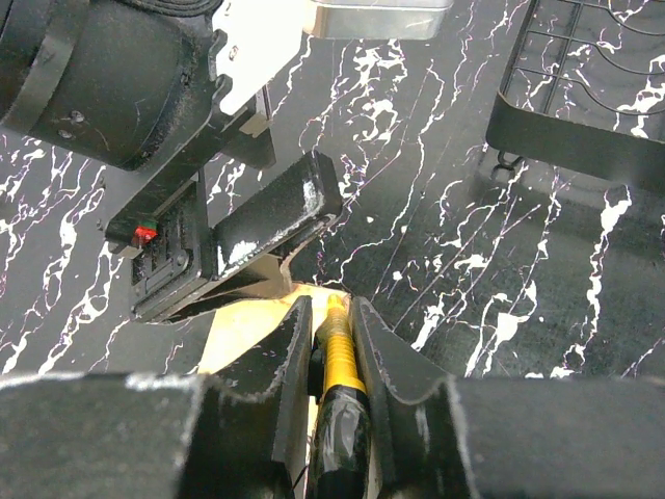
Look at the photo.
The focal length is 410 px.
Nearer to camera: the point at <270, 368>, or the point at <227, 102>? the point at <270, 368>
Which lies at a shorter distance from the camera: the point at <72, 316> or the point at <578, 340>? the point at <578, 340>
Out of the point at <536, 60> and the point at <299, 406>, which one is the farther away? the point at <536, 60>
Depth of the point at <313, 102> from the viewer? 35.7 centimeters
